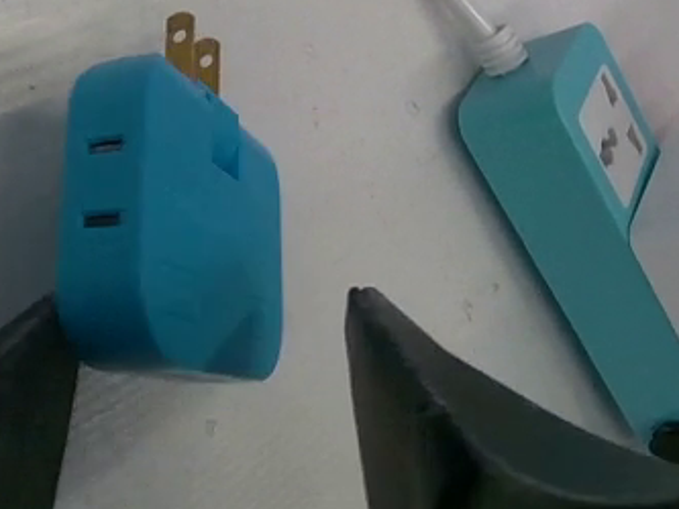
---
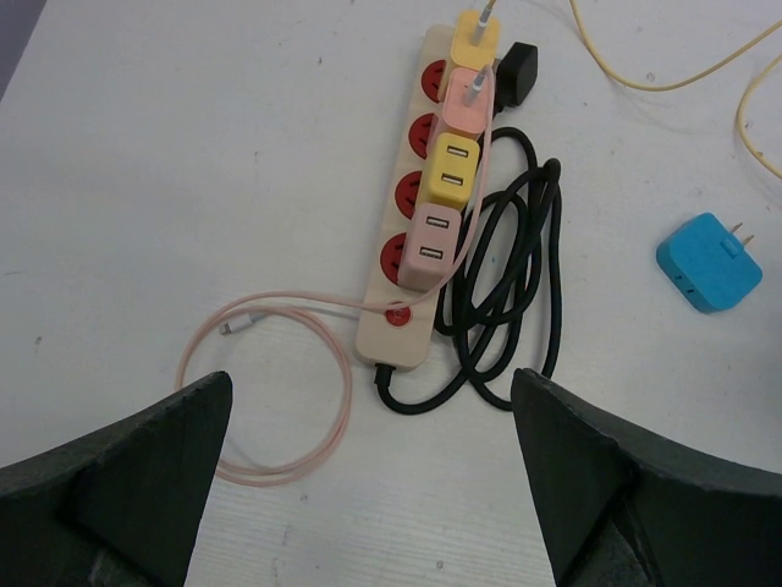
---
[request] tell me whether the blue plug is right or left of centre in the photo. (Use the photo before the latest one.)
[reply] Left
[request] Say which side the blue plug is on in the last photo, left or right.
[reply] Right
